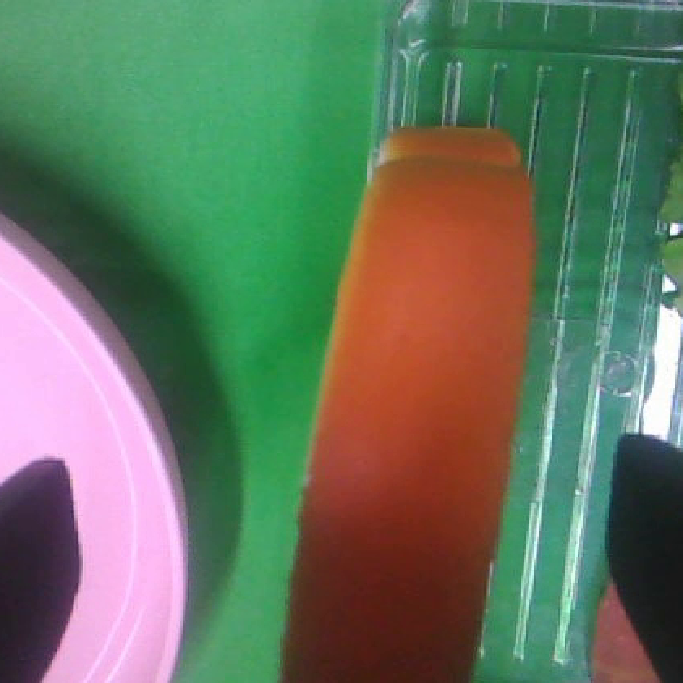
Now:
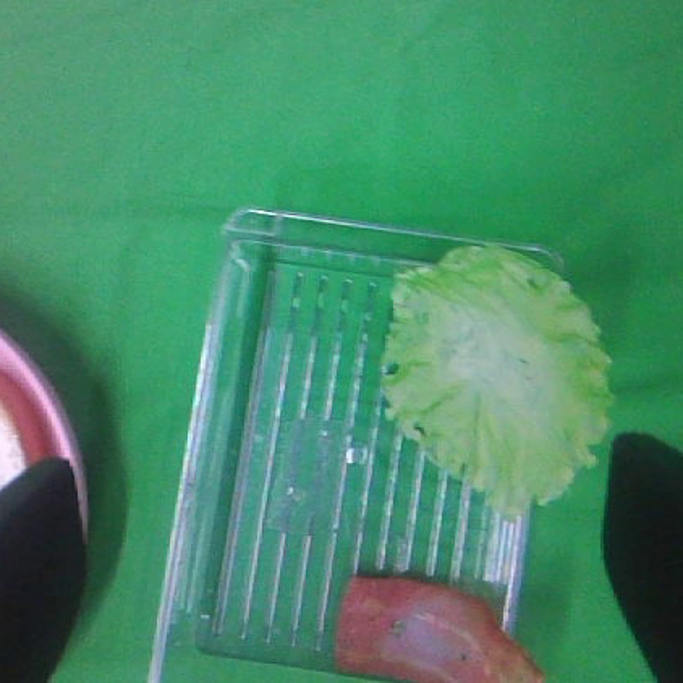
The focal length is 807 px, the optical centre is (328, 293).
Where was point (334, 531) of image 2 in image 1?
[582, 493]
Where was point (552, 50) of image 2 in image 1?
out of view
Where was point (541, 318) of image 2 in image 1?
out of view
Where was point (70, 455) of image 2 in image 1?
[142, 424]
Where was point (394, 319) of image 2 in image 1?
out of view
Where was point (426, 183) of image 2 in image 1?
out of view
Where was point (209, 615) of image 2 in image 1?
hidden
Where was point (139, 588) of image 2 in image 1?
[273, 587]
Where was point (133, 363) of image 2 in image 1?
[223, 246]
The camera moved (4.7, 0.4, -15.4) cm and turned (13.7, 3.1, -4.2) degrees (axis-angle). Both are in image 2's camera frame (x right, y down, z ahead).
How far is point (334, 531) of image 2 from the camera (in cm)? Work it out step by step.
Match in image 1: (582, 493)
Lens distortion: small
Corrected for the turn = (582, 493) rotated by (-13.7, -3.1, 4.2) degrees = (533, 729)
Disparity in x = 533 - 334 = 199 px
Pixels from centre = 533 - 328 = 205 px
Depth = (focal length × move right - pixels from centre × move ahead) / disparity = (807 × 4.7 - 205 × (-15.4)) / 199 = (3792.9 - (-3157)) / 199 = 6949.9 / 199 = 34.9 cm
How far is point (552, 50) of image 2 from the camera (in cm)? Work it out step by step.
Match in image 1: out of view, so can't triangulate
Depth ≈ 36.5 cm
